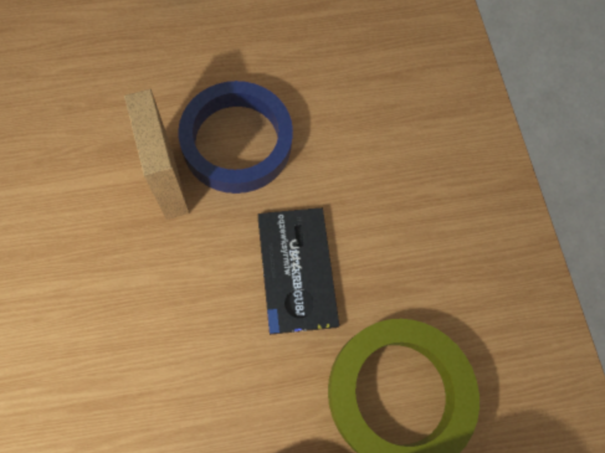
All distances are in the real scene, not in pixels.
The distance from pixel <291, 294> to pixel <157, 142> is 166mm.
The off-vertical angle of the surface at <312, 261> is 90 degrees.
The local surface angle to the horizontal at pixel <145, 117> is 0 degrees.
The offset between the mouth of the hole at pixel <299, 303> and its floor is 7mm.
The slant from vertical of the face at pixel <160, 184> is 0 degrees.
